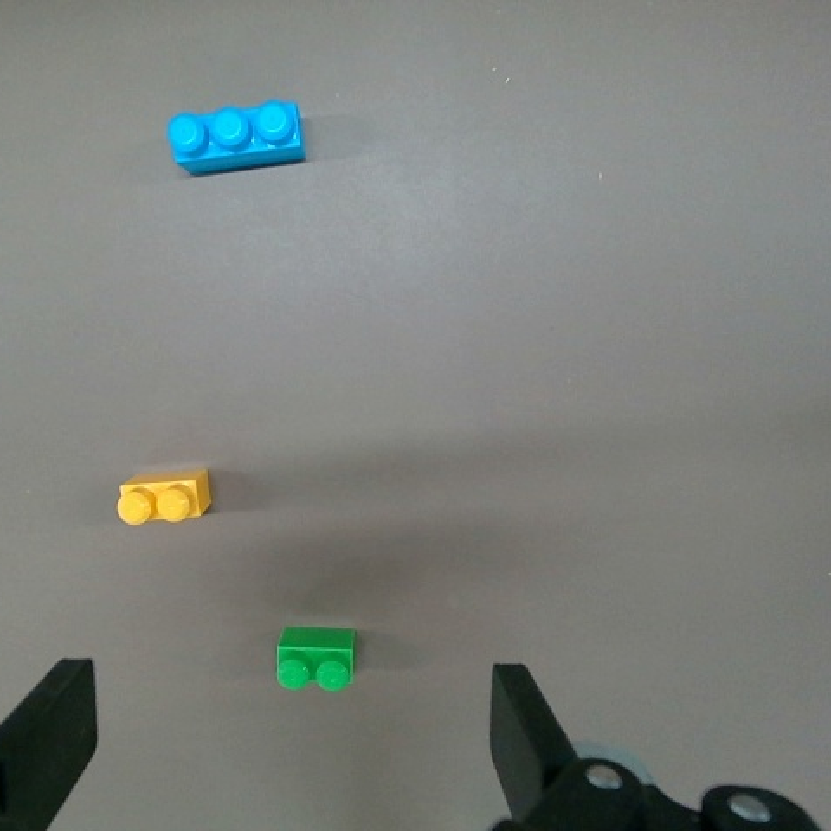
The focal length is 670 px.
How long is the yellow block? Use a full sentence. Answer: Measured end to end, the yellow block is approximately 7.2 cm.
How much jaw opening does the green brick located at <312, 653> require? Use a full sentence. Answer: Measured across, the green brick located at <312, 653> comes to 6.2 cm.
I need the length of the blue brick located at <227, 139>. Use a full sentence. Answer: The physical length of the blue brick located at <227, 139> comes to roughly 9.5 cm.
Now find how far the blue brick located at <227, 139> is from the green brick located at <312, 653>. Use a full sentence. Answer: From the green brick located at <312, 653> to the blue brick located at <227, 139> it is 40.1 cm.
